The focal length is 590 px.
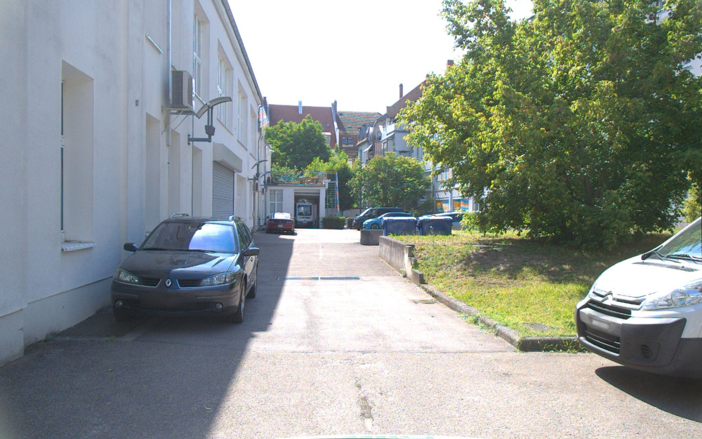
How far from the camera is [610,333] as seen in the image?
5614mm

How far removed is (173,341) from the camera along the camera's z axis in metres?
7.13

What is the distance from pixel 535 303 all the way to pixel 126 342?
20.0ft

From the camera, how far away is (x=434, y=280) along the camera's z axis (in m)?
13.0

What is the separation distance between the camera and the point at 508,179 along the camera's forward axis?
14.5 metres

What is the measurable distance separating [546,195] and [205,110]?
10773 millimetres

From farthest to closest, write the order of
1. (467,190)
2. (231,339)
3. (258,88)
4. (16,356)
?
(258,88) → (467,190) → (231,339) → (16,356)

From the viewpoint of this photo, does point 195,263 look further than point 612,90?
No

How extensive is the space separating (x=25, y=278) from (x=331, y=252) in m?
17.0

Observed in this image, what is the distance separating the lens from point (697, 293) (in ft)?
16.4

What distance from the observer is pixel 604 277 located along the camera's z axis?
20.7ft

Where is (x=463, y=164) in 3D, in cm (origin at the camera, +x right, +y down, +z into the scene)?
(289, -135, 1603)

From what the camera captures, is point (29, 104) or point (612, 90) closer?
point (29, 104)

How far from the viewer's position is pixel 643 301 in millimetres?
5388

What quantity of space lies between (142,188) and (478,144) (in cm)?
824

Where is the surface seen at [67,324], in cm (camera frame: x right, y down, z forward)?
(-372, 134, 761)

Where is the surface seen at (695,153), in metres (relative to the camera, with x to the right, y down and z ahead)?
(6.65, -1.16, 11.60)

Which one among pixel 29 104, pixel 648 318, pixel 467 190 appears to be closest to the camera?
pixel 648 318

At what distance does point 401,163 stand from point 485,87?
159 ft

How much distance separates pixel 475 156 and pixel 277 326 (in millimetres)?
8359

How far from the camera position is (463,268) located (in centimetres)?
1339

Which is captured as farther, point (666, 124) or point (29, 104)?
point (666, 124)

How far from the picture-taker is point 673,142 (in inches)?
568
